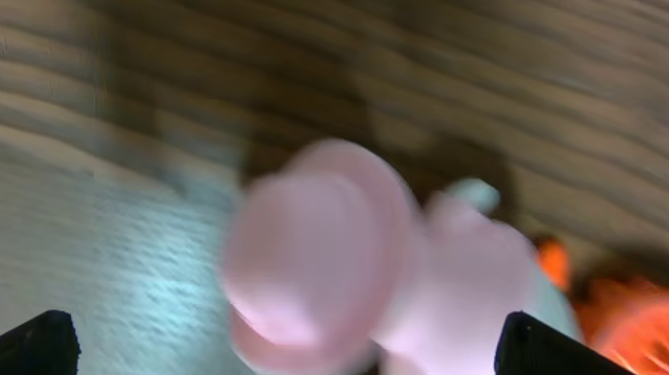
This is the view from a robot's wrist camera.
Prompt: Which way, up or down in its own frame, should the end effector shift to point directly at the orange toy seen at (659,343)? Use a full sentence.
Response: To aim directly at the orange toy seen at (659,343), the end effector must shift, in its own frame, down.

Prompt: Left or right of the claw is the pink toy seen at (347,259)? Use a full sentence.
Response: In this image, the pink toy seen at (347,259) sits on the gripper's right.

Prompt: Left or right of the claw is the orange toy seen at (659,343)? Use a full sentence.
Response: In this image, the orange toy seen at (659,343) sits on the gripper's right.

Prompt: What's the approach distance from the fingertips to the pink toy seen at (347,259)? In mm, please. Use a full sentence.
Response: The forward offset of the pink toy seen at (347,259) from the gripper's fingertips along the gripper's pointing direction is 18 mm.

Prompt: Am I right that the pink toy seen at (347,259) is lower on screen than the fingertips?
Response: No.

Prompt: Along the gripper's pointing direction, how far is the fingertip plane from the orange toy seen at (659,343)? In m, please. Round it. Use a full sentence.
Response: In the pointing direction, the distance still to close between the jaws and the orange toy seen at (659,343) is 0.04 m.

